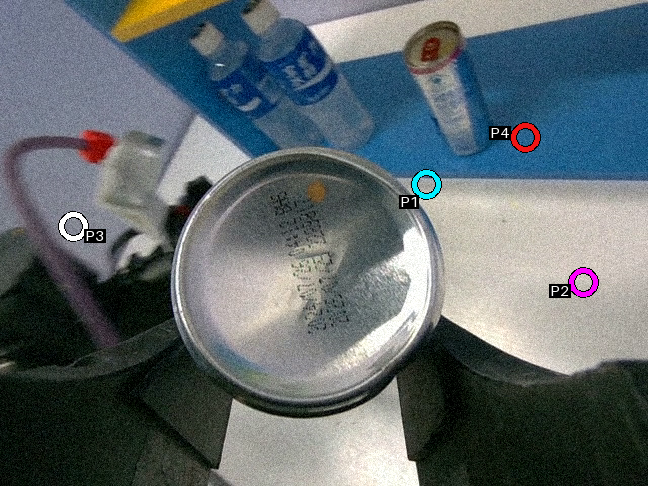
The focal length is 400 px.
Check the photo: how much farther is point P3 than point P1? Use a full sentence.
Measured from the camera, point P3 sits behind point P1 by 22.9 centimetres.

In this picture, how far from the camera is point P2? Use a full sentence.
From where the picture was taken, point P2 is about 33.6 centimetres away.

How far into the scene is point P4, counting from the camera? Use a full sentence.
The distance between the lens and point P4 is 40.7 centimetres.

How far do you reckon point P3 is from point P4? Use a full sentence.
The Euclidean distance from point P3 to point P4 measures 71.3 centimetres.

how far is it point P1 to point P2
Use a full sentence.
Between point P1 and point P2, the distance is 19.0 centimetres.

